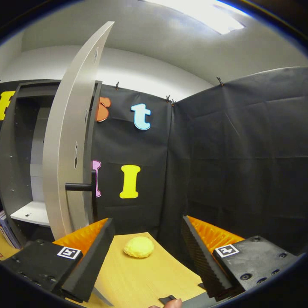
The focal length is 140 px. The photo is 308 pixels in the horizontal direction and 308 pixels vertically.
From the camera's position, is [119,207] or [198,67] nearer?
[119,207]

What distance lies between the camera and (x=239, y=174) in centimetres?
70.2

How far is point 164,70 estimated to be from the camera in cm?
153.3

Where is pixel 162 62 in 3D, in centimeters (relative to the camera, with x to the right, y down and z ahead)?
(14.9, -149.7, 157.7)

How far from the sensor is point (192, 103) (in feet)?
3.65

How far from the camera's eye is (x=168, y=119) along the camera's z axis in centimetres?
133.4

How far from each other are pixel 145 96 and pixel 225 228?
1.43 meters

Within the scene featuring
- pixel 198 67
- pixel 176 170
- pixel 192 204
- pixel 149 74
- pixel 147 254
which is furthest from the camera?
pixel 198 67

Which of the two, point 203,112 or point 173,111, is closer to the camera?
point 203,112

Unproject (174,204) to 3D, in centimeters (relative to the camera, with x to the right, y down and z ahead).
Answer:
(18.8, 50.2, 112.6)

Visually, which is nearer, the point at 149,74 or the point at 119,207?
the point at 119,207

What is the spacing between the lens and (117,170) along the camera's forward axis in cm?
107.2

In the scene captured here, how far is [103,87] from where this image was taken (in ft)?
3.33

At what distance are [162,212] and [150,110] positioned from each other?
1.13 m

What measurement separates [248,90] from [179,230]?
135.6 centimetres

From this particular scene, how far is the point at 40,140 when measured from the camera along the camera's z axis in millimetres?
547

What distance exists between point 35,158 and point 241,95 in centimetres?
131.8

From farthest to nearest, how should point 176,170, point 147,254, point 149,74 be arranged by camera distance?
1. point 149,74
2. point 176,170
3. point 147,254

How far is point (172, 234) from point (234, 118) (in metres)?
1.21

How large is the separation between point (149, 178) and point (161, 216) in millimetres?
481

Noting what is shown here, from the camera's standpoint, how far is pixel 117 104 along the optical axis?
108.5cm

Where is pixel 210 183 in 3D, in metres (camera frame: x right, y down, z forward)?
(0.391, 0.230, 0.870)

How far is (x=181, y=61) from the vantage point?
1.65 meters
